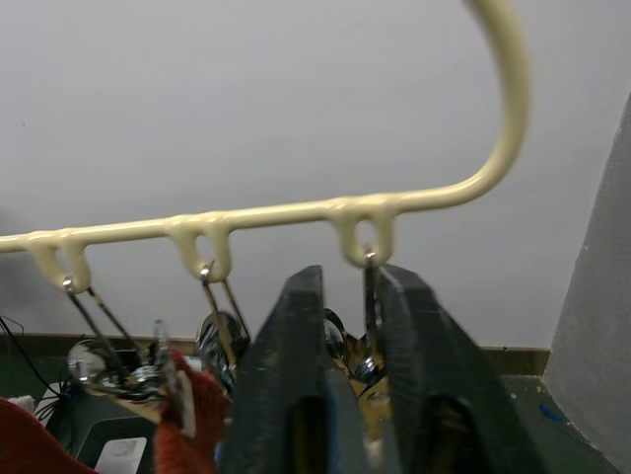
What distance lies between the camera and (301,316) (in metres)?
0.077

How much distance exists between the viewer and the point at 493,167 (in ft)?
0.399

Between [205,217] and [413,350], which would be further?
[205,217]

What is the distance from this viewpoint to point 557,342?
86.5 centimetres

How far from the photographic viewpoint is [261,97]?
65.6 centimetres

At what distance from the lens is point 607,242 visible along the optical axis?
687 millimetres

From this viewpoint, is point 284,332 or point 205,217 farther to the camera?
point 205,217

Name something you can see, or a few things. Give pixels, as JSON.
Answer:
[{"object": "metal clip", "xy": [367, 297]}]

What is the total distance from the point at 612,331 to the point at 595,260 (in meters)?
0.132

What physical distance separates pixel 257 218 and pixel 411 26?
0.559 meters

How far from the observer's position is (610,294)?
0.695 metres

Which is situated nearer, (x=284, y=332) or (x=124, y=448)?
(x=284, y=332)

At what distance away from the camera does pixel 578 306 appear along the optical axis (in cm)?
78.0

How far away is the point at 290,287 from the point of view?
8.8 cm

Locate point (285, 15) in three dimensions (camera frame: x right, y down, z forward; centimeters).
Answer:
(-4.7, -33.3, 58.1)

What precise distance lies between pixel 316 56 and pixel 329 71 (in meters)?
0.030

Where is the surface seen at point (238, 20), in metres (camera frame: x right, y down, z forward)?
(-0.121, -0.332, 0.593)
